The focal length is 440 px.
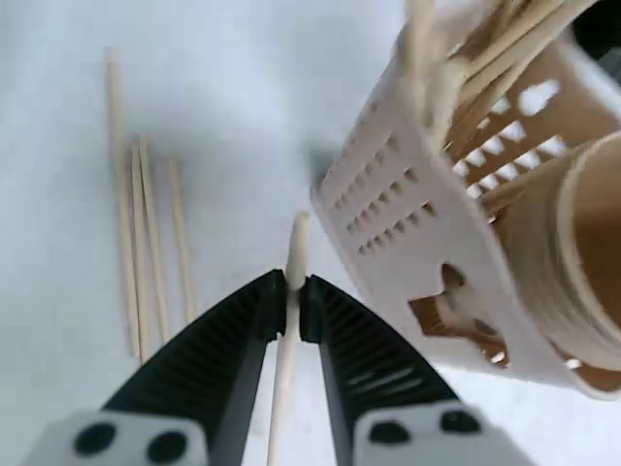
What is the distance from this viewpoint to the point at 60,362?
0.251 m

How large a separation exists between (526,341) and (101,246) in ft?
0.783

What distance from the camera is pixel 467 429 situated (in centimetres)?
7.6

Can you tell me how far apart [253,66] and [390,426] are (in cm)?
29.5

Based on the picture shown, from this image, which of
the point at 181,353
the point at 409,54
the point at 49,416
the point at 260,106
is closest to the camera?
the point at 181,353

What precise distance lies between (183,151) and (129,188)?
42mm

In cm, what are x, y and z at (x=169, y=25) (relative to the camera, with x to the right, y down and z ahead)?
(-10.7, -14.8, 31.3)

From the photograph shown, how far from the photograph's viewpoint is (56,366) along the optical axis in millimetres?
250

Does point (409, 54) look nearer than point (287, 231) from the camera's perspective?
Yes

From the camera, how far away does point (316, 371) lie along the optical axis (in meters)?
0.280

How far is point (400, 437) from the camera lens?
7.6 cm

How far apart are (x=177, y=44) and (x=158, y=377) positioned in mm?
282

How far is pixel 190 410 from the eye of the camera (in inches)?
3.28

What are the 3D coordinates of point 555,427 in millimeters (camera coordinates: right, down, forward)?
(164, 135, 305)

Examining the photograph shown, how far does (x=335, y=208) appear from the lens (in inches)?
11.07

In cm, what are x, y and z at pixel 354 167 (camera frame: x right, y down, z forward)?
(1.9, -3.5, 23.3)

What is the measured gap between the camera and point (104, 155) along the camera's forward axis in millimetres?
283

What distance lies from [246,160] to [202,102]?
0.052 metres

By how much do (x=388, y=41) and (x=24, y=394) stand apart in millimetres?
345

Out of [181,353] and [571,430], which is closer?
[181,353]

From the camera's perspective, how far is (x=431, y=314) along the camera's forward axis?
0.233 meters

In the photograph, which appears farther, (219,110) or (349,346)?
(219,110)

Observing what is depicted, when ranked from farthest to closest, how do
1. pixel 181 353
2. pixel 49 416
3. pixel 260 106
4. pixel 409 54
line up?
pixel 260 106
pixel 49 416
pixel 409 54
pixel 181 353
